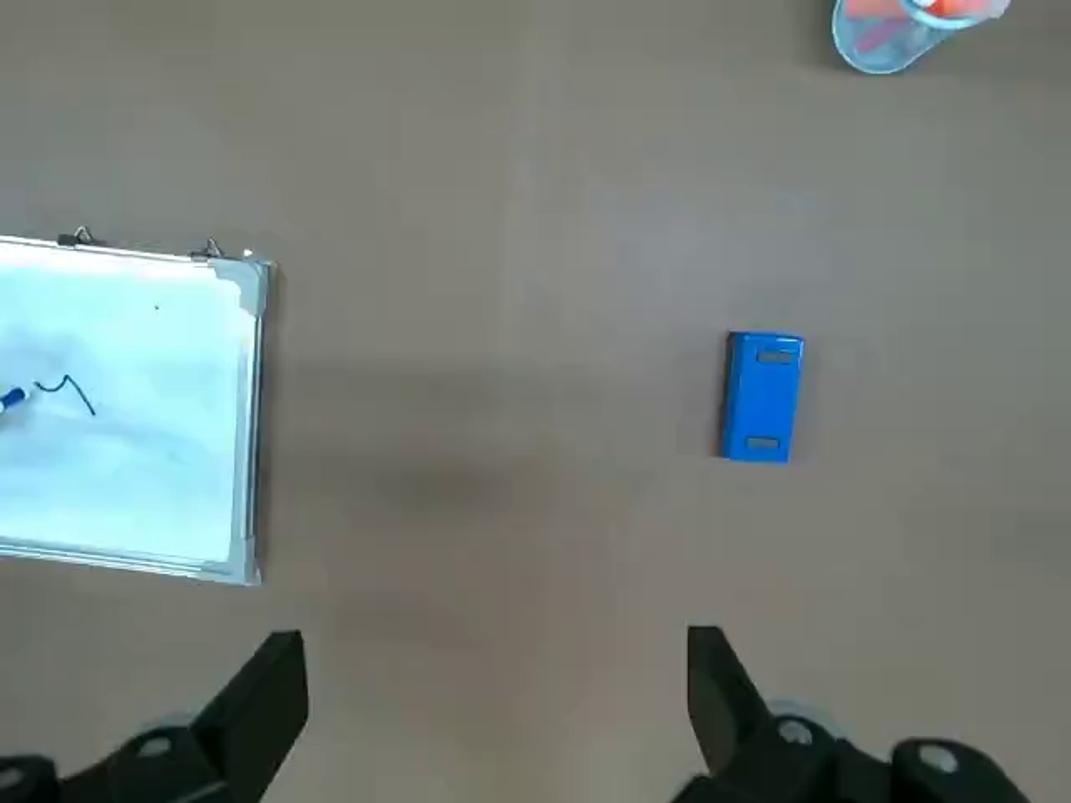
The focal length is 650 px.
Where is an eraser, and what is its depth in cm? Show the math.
Location: (765, 397)
Edges: (755, 462), (766, 331)
Apparent span = √((766 − 755)² + (462 − 331)²) = 131 px
Real span ≈ 11.1 cm
Distance = focal length × real span / apparent span = 650 × 11.1 / 131 = 55.1 cm
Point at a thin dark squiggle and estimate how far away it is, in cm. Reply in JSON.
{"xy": [67, 378], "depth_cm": 58.1}
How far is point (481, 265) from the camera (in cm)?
56.4
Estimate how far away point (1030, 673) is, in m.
0.595
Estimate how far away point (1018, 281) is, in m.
0.549
